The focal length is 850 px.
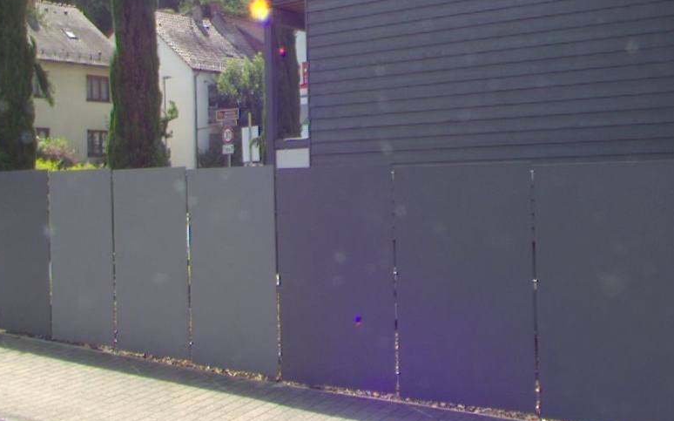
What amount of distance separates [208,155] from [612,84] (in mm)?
43563

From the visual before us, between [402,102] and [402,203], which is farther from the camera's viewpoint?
[402,102]

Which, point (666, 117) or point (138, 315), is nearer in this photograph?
point (138, 315)

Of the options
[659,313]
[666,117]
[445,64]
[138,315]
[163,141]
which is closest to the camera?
[659,313]

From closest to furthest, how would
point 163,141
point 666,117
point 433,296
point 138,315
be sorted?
point 433,296 → point 138,315 → point 666,117 → point 163,141

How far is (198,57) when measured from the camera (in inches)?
2051

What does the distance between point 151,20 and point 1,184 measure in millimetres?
4758

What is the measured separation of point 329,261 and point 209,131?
47.1 metres

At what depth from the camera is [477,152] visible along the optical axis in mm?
8517

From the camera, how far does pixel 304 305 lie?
19.0 feet

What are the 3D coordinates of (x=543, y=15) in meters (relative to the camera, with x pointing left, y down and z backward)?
(-1.95, -1.77, -8.09)

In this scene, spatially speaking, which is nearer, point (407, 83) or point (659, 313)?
point (659, 313)

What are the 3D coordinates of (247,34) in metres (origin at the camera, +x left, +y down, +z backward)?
(6.24, -11.78, -58.82)

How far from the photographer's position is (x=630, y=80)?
7.70 meters

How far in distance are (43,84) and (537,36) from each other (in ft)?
19.2

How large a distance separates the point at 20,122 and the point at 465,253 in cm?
652

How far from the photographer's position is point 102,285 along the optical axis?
22.9 ft

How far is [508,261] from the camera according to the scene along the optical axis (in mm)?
5053

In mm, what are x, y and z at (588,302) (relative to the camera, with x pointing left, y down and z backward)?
(-1399, 485, -4836)

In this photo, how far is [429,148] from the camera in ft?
28.9

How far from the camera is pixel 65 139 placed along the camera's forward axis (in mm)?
37787

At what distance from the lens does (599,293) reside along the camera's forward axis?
4.79 metres

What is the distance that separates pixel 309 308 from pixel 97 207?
2.28 meters
